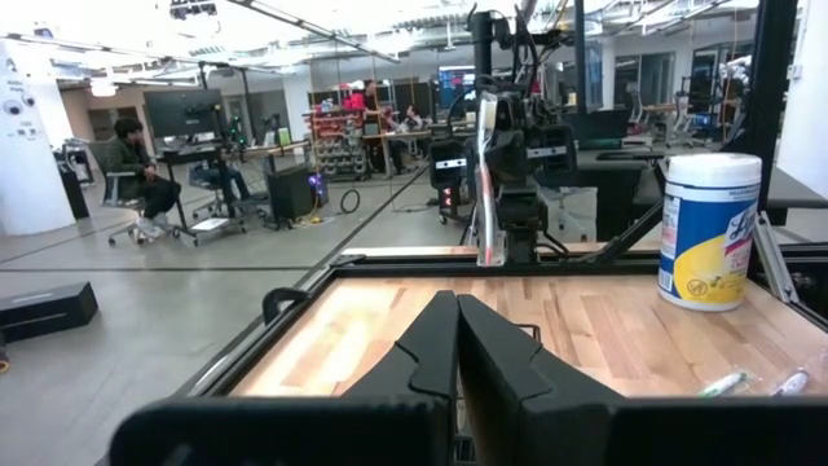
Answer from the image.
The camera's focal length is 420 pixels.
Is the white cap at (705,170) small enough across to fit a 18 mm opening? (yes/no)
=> No
